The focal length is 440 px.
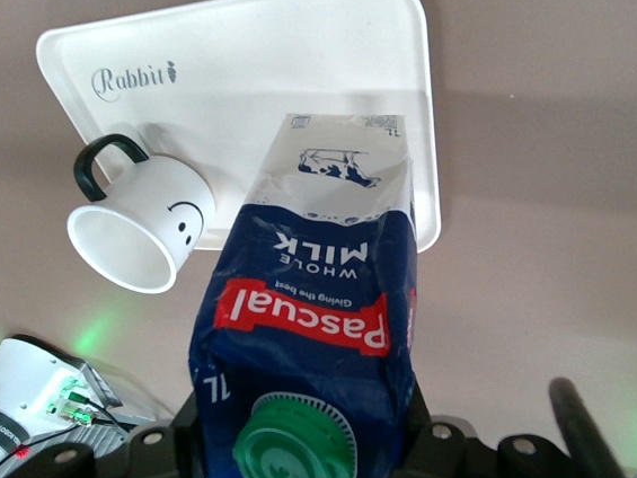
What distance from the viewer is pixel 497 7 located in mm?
245

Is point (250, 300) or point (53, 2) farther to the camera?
point (53, 2)

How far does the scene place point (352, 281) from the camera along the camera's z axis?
145mm

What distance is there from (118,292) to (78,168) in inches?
11.65

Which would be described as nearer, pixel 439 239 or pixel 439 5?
pixel 439 5

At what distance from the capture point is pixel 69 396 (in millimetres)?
797

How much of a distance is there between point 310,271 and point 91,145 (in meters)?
0.274

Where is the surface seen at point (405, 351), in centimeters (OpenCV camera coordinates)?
(2.5, 3.2, 12.5)

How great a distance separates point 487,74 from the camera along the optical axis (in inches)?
10.71

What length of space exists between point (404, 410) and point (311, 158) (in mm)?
133

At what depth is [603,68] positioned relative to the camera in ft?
0.818

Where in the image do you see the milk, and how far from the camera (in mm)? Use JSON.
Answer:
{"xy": [312, 295], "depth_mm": 139}

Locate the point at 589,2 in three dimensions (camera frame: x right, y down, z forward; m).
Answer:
(0.150, -0.131, 0.231)

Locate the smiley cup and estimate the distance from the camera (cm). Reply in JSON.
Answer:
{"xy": [155, 222], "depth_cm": 34.0}

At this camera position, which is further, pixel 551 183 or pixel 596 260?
pixel 596 260

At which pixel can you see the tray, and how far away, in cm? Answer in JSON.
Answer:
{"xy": [256, 59], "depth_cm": 30.9}

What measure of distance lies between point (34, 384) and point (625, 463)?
2.906 feet

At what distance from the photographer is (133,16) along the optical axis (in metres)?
0.313

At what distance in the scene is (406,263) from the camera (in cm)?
15.5

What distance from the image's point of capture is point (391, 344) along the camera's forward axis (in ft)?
0.408
